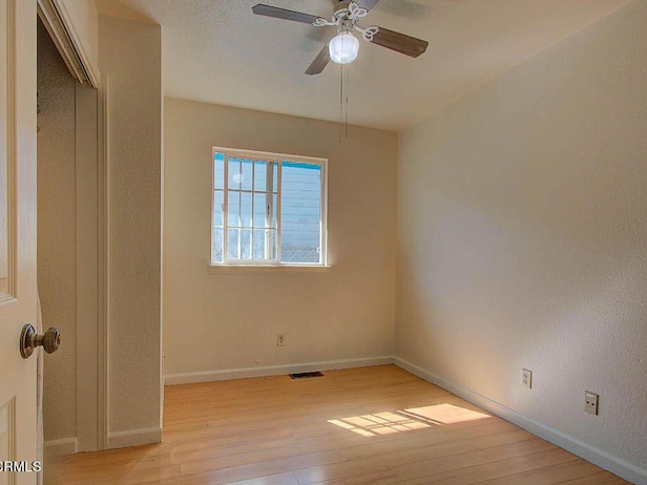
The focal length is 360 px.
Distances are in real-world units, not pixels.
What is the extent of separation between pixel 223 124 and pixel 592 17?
8.87 feet

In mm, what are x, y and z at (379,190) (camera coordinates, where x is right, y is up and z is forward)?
(592, 548, 3795)

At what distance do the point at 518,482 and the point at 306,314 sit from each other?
6.88 ft

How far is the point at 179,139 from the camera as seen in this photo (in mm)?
3105

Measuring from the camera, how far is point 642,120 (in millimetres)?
1820

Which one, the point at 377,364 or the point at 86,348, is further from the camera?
the point at 377,364

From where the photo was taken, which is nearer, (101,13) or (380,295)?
(101,13)

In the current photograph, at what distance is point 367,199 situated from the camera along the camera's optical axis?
3.74 m

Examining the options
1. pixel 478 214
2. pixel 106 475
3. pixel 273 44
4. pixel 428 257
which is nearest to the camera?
pixel 106 475

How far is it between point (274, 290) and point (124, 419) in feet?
5.19

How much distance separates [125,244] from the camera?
2095 mm

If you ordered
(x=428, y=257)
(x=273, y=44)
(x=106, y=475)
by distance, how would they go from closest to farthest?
1. (x=106, y=475)
2. (x=273, y=44)
3. (x=428, y=257)

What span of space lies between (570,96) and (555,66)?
238mm

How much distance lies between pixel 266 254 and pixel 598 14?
288 cm

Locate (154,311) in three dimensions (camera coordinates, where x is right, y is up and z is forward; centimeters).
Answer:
(-100, -41, 215)

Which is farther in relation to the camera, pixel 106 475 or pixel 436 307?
pixel 436 307

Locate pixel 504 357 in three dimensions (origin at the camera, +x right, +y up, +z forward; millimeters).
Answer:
(1286, -816, 2561)

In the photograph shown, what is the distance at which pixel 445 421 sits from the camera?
2.50 metres

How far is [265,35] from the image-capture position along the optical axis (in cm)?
217

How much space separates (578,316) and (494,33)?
1.73m

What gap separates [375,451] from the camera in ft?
6.88

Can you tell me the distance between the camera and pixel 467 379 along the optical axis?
2.87 meters

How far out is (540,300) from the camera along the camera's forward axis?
7.60 feet
